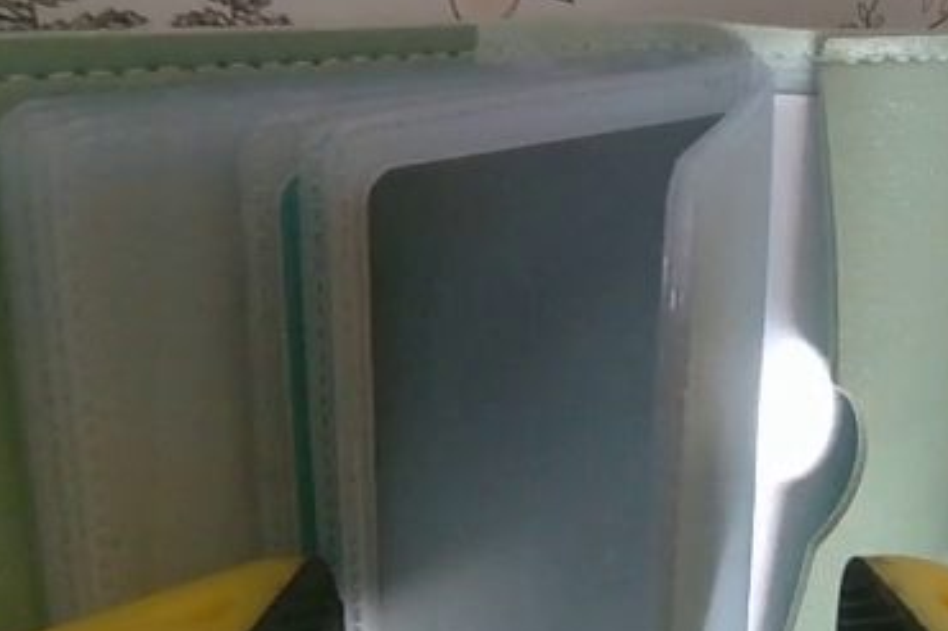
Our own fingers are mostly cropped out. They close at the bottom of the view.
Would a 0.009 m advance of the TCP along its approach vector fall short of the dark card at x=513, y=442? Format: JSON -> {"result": true}
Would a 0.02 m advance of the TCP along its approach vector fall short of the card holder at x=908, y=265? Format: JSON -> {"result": true}
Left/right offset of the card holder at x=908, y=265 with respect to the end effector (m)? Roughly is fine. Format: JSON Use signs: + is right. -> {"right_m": 0.04}
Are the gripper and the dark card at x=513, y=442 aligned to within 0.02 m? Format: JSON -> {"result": true}
